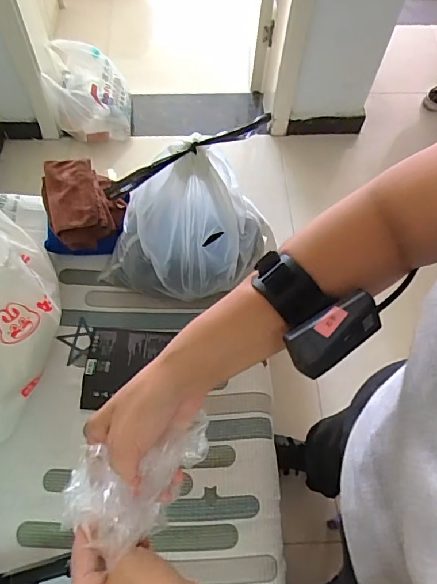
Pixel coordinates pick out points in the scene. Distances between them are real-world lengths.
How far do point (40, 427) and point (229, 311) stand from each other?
0.641m

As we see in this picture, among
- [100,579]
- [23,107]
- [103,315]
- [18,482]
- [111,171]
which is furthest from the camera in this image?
[111,171]

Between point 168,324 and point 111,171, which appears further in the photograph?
point 111,171

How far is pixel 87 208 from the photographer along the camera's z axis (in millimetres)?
921

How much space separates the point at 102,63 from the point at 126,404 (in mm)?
1631

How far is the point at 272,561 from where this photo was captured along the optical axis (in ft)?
2.521

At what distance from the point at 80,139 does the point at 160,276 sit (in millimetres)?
1050

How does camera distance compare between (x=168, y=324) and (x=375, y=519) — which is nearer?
(x=375, y=519)

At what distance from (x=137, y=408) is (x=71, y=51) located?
1.589m

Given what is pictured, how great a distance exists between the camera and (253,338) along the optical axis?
349 millimetres

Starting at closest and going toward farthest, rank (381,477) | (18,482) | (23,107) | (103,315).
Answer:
(381,477)
(18,482)
(103,315)
(23,107)

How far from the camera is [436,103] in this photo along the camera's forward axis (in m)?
1.940

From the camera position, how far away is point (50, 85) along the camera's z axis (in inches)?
57.74

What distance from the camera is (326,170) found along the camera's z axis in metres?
1.847

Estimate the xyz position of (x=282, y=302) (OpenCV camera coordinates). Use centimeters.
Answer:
(4.7, 0.8, 33.7)

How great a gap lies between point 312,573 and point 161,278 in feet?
2.732

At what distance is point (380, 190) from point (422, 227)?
0.039m

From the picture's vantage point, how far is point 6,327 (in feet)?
2.424

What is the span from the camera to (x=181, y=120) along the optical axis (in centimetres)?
181.9

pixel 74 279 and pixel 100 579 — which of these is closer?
pixel 100 579

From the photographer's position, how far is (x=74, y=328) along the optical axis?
3.014 feet

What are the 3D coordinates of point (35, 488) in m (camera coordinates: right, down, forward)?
(-0.316, 0.337, 0.798)

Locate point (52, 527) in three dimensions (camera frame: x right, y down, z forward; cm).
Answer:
(-27.6, 39.0, 77.2)
